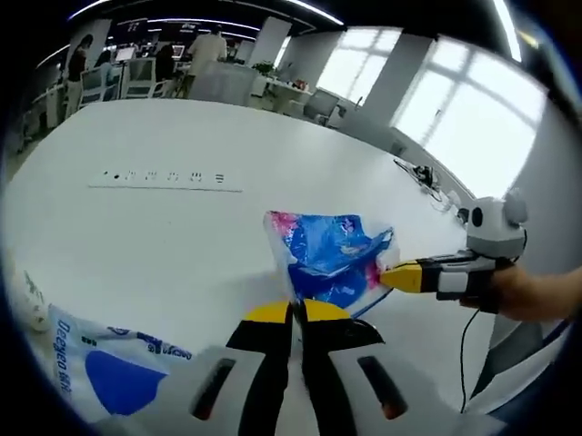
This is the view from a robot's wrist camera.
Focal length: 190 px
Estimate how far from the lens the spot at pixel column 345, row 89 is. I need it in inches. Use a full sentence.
The spot at pixel column 345, row 89 is at a depth of 112.5 in.
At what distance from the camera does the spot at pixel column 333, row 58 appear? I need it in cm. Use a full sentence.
Along the camera's viewing axis, the spot at pixel column 333, row 58 is 299.3 cm out.
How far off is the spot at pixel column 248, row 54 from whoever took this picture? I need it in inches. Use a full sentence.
The spot at pixel column 248, row 54 is at a depth of 144.5 in.
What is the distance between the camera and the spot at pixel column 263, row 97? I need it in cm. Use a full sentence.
The z-distance from the camera to the spot at pixel column 263, row 97 is 426.5 cm.
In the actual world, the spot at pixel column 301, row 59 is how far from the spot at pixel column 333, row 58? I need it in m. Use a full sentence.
The actual distance between the spot at pixel column 301, row 59 and the spot at pixel column 333, row 58 is close to 1.440 m.
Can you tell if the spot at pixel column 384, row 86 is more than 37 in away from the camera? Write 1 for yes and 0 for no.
1
